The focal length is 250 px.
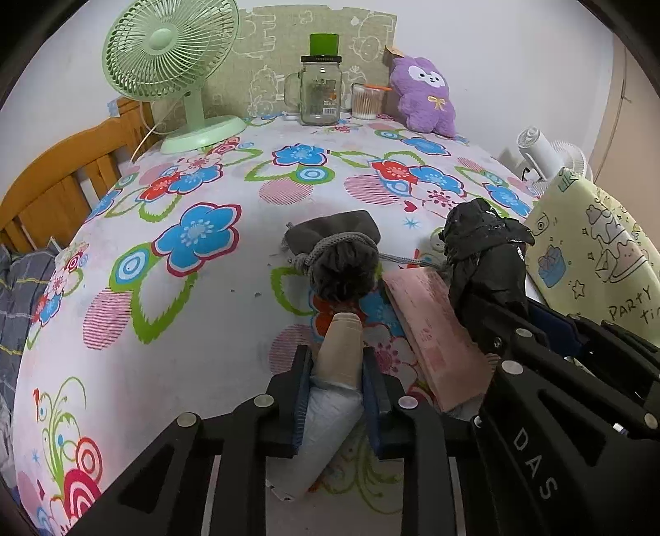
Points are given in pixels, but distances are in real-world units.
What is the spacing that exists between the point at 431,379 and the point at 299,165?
26.5 cm

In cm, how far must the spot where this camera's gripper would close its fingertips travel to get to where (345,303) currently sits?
3.5

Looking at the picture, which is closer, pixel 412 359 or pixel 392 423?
pixel 392 423

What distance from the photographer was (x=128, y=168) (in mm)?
316

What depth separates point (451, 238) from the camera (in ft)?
0.461

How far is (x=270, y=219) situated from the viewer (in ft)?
0.675

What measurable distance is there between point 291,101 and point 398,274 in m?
0.526

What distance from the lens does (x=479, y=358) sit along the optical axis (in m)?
0.122

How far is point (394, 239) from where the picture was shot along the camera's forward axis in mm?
195

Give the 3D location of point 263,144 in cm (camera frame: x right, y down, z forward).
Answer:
(-10.5, -21.8, 33.0)

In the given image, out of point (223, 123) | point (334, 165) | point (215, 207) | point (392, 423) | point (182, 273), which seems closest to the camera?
point (392, 423)

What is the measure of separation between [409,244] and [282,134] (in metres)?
0.313

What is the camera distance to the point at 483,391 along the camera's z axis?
0.114m

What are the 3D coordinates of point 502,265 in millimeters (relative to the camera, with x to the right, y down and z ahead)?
(85, -11, 107)

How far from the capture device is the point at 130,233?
19.5cm

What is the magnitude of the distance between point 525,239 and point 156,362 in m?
0.222

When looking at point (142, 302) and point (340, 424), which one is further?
point (142, 302)

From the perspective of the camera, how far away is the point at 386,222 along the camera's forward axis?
0.686ft

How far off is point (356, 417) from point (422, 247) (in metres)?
0.141

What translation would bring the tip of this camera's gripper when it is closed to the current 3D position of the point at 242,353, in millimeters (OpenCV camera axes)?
(-49, 1, 0)

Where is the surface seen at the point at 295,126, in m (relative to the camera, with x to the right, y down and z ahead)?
(-0.068, -0.297, 0.395)

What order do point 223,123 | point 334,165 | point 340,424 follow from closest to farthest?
point 340,424 → point 334,165 → point 223,123

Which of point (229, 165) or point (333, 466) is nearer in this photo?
point (333, 466)

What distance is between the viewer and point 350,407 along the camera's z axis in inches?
3.87

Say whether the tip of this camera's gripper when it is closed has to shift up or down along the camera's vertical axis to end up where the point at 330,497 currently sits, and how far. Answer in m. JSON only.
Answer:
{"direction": "down", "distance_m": 0.060}

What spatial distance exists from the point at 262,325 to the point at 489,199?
297 millimetres

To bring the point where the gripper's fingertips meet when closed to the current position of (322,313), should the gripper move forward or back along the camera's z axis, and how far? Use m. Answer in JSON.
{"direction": "forward", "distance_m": 0.019}
